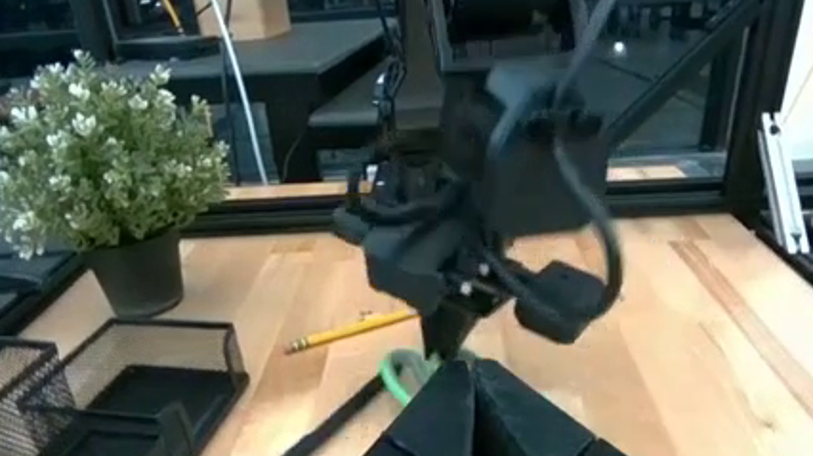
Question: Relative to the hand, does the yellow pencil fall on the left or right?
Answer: Left

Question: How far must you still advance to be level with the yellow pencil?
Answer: 38.8 centimetres

